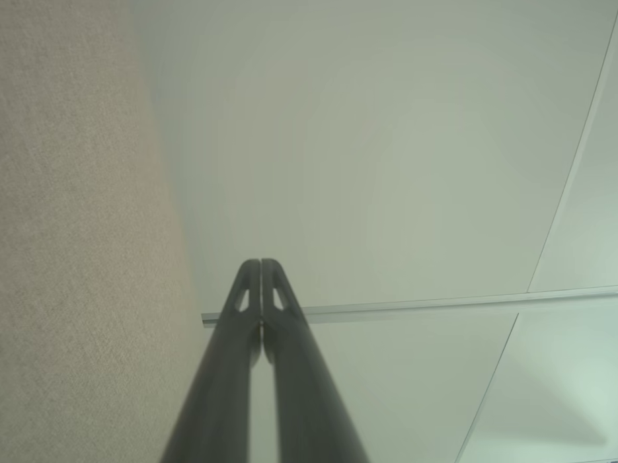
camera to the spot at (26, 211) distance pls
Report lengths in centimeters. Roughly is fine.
16 centimeters.
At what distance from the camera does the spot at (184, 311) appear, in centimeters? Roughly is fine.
41 centimeters.
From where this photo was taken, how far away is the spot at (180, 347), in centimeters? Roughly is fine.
38 centimeters.
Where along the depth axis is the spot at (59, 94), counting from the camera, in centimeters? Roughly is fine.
20 centimeters.
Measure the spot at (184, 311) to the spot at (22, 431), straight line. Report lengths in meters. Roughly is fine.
0.27 meters.
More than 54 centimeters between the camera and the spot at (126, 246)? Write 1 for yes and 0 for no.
0
